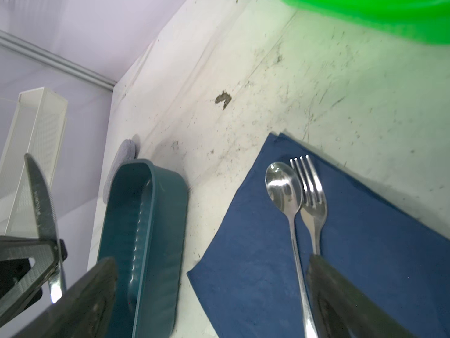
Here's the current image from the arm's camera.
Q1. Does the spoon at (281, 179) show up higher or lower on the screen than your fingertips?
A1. higher

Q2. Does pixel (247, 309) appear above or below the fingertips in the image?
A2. below

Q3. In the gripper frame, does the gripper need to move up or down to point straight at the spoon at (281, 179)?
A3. down

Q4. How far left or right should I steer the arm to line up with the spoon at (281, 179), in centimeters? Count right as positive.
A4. 7

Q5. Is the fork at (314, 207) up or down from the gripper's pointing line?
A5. down

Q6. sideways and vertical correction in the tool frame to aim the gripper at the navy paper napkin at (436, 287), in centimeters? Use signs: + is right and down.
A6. [13, 3]

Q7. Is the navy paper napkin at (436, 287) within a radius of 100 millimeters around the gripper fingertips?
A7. no

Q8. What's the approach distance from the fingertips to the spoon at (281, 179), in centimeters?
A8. 9

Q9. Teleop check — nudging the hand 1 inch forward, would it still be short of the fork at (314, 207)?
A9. yes

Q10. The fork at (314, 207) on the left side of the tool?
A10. no

